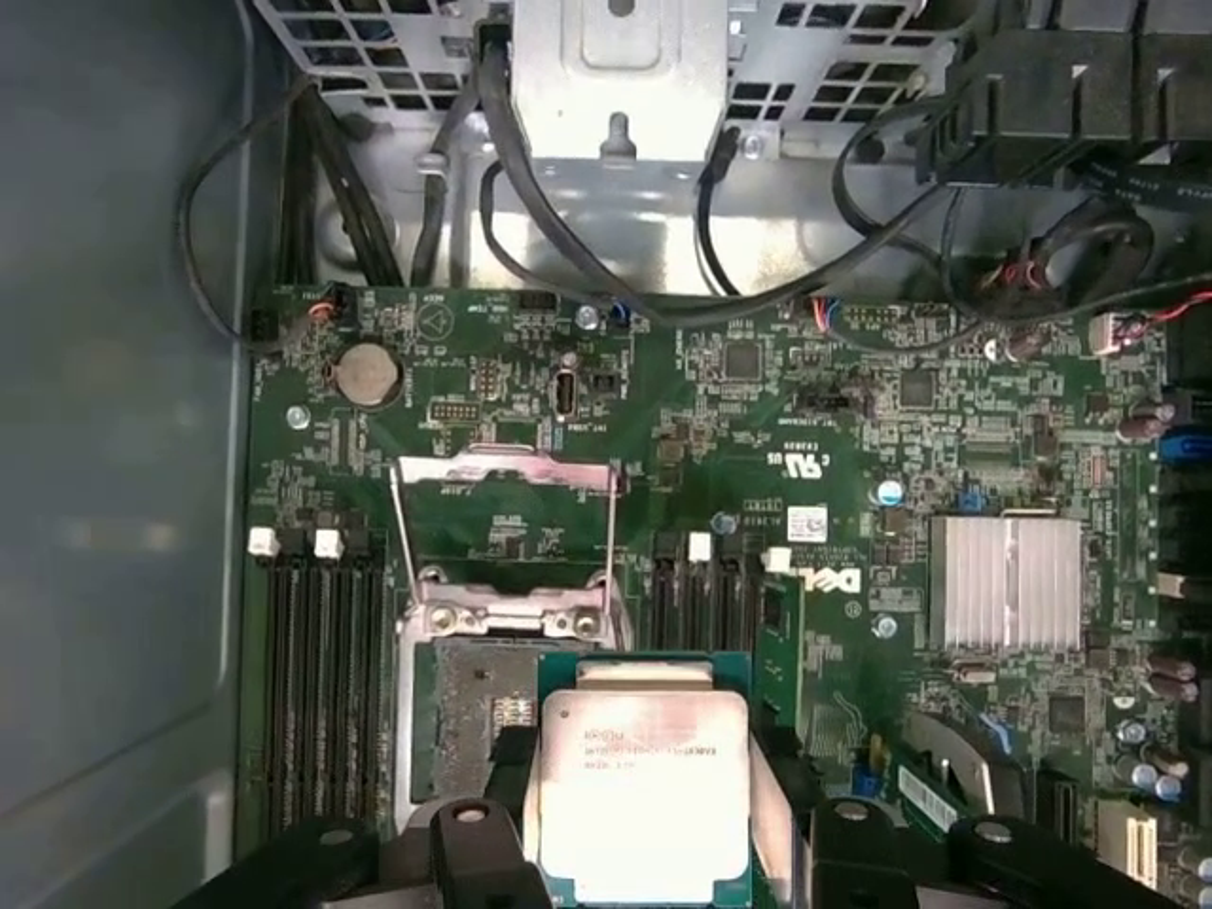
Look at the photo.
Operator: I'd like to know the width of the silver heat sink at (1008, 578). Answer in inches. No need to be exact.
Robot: Approx. 2 inches
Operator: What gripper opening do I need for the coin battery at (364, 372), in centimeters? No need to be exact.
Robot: Approx. 2 centimeters
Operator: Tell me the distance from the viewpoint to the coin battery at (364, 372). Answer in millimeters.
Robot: Approx. 242 millimeters
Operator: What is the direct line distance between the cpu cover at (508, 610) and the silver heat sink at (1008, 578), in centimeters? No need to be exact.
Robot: Approx. 16 centimeters
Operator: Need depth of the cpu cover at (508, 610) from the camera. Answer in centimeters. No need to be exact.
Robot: Approx. 24 centimeters
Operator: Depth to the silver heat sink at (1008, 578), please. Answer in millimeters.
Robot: Approx. 235 millimeters
